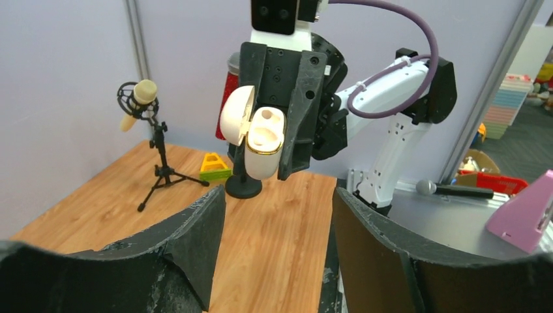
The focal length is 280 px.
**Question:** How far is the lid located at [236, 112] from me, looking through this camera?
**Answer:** 163 millimeters

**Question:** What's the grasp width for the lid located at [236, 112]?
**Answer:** 18 millimeters

